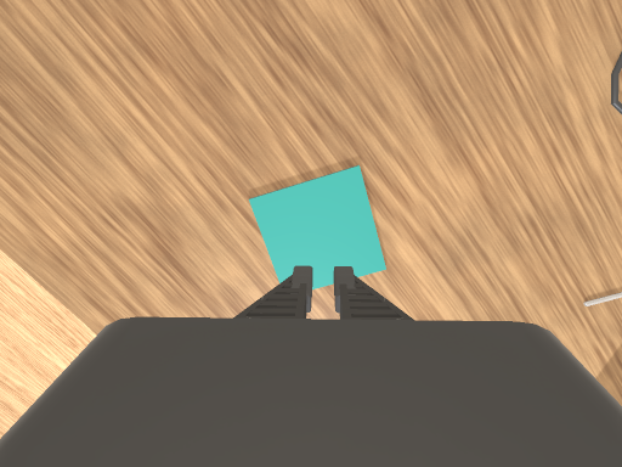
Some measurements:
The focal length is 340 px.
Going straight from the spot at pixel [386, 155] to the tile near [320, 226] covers 6cm.
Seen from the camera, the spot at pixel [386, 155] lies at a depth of 21cm.
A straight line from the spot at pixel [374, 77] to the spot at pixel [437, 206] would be 9cm long.
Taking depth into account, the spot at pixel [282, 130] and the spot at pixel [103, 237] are 14cm apart.
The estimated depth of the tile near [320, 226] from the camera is 22cm.
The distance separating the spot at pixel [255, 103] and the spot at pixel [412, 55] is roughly 9cm.
